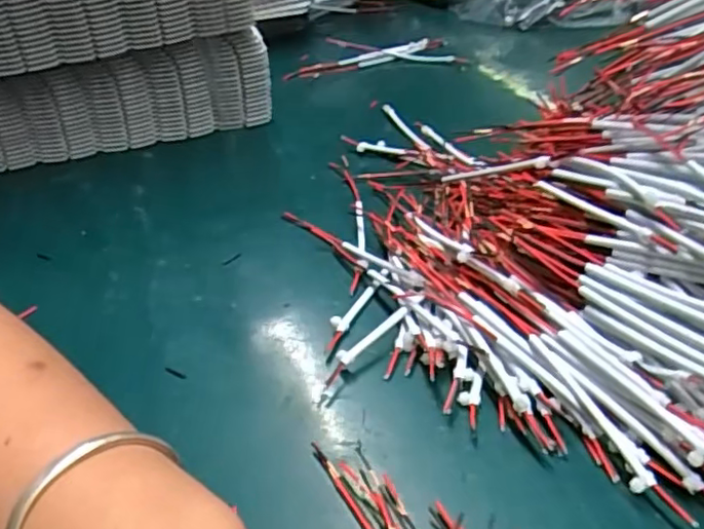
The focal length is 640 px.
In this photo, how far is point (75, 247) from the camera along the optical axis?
0.425 m

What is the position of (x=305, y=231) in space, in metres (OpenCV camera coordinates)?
(-0.031, -0.022, 0.415)

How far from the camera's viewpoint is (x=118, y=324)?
0.361 meters

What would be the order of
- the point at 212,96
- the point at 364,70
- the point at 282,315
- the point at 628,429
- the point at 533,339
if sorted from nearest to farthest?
the point at 628,429 → the point at 533,339 → the point at 282,315 → the point at 212,96 → the point at 364,70

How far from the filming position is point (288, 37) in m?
0.782

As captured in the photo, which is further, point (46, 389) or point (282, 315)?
point (282, 315)

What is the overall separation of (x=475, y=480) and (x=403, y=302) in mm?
97

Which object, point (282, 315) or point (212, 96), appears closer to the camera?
point (282, 315)

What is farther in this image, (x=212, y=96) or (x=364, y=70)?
(x=364, y=70)

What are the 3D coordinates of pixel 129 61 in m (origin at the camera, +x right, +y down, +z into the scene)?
(-0.175, -0.160, 0.489)

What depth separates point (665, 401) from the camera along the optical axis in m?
0.260

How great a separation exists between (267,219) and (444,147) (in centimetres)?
14.3

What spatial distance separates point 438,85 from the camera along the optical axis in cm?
63.7

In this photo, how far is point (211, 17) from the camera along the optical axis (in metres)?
0.485

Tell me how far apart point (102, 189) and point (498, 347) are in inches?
13.15

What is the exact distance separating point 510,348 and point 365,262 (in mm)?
107

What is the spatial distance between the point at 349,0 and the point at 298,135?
291mm

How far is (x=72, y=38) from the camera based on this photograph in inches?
17.93

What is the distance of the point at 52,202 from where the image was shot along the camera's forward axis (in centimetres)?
47.7

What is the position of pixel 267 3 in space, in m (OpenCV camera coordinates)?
(-0.094, -0.289, 0.692)

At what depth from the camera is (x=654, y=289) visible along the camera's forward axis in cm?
28.0

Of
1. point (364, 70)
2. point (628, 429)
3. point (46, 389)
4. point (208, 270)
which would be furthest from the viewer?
point (364, 70)

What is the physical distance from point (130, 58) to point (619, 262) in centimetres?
38.6
